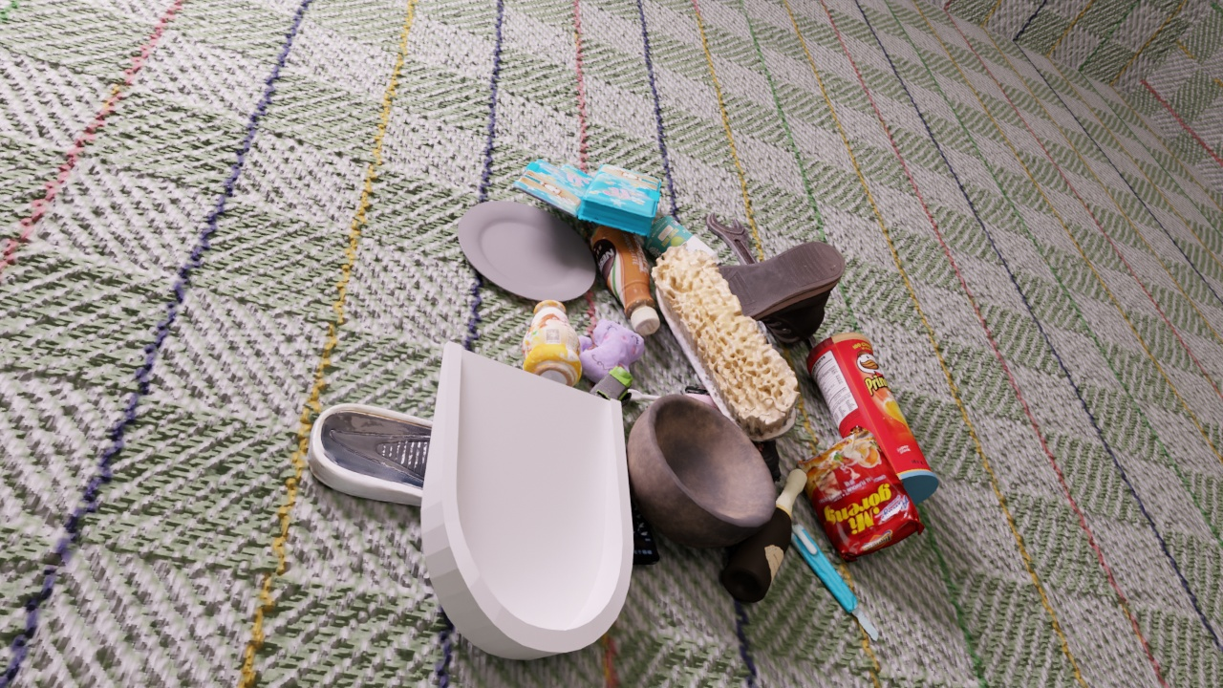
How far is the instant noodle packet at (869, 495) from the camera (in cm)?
96.6
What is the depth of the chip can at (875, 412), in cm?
106.9
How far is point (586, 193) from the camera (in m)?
1.137
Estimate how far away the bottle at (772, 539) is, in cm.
90.9
